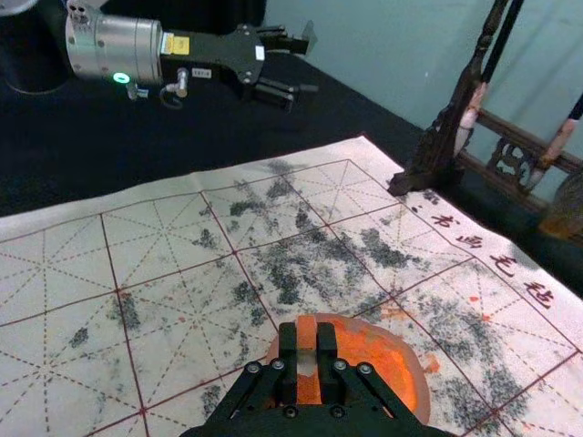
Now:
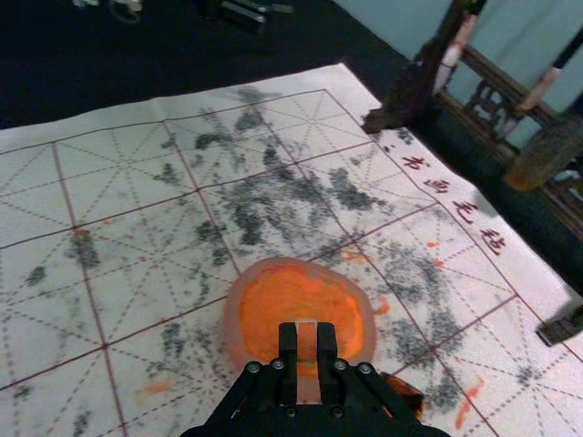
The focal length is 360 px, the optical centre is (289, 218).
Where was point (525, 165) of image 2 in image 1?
[559, 211]
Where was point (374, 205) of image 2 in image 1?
[409, 262]
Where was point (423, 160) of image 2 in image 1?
[452, 218]
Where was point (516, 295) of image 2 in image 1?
[577, 351]
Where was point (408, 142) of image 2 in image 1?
[435, 202]
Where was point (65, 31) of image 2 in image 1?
[115, 122]
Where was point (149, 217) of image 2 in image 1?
[189, 279]
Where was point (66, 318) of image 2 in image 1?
[105, 380]
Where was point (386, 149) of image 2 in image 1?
[414, 210]
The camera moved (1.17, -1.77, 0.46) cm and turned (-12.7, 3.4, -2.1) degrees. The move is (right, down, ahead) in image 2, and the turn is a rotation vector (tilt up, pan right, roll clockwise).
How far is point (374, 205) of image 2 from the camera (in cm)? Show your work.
Match in image 1: (409, 262)
Lens distortion: small
Corrected for the turn = (409, 262) rotated by (12.7, -3.4, 2.1) degrees = (385, 186)
Parallax in y = 186 − 205 = -19 px
Pixels from centre = 186 − 218 = -32 px
Depth = (focal length × move down − pixels from centre × move ahead) / parallax = (360 × (-1.77) − (-32) × 0.46) / (-19) = (-637.2 − (-14.72)) / (-19) = -622.48 / (-19) = 32.8 cm
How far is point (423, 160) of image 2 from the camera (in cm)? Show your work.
Match in image 1: (452, 218)
Lens distortion: small
Corrected for the turn = (452, 218) rotated by (12.7, -3.4, 2.1) degrees = (432, 144)
Parallax in y = 144 − 160 = -16 px
Pixels from centre = 144 − 218 = -74 px
Depth = (focal length × move down − pixels from centre × move ahead) / parallax = (360 × (-1.77) − (-74) × 0.46) / (-16) = (-637.2 − (-34.04)) / (-16) = -603.16 / (-16) = 37.7 cm
